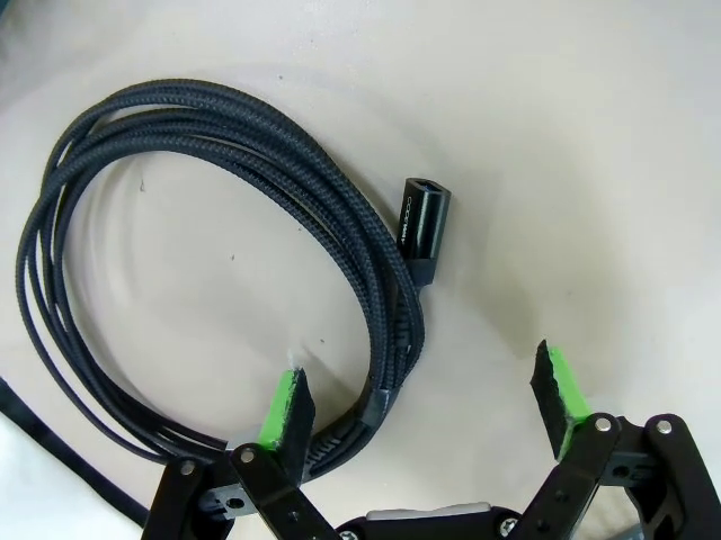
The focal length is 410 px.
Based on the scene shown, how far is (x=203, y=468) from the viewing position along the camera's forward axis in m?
0.093

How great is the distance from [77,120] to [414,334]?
0.141 metres

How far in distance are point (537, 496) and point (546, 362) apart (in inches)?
2.48

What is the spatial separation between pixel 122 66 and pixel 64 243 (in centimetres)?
8.1

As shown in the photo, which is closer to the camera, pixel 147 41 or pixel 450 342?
pixel 147 41

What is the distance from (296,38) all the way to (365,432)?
0.465 ft

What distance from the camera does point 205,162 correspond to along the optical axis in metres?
0.127

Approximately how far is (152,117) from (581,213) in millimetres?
147

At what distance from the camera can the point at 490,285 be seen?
0.139 metres

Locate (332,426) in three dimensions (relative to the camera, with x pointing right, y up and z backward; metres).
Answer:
(-0.012, -0.061, -0.159)

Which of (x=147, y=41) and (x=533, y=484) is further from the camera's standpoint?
(x=533, y=484)

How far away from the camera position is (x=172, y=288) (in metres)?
0.149

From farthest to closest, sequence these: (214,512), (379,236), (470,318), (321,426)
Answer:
(321,426), (470,318), (379,236), (214,512)

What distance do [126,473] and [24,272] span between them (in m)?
0.161

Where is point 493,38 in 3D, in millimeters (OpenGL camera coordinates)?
(39, 71, -104)

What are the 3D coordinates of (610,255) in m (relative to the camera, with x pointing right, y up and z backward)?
(0.090, 0.007, -0.130)

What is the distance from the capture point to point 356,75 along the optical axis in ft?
0.370

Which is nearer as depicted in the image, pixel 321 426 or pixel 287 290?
pixel 287 290

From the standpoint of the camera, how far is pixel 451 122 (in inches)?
4.59

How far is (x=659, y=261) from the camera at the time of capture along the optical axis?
0.422 ft

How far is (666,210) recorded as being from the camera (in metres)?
0.120

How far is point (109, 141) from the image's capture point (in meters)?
0.115

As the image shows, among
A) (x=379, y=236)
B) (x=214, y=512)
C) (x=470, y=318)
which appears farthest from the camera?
(x=470, y=318)
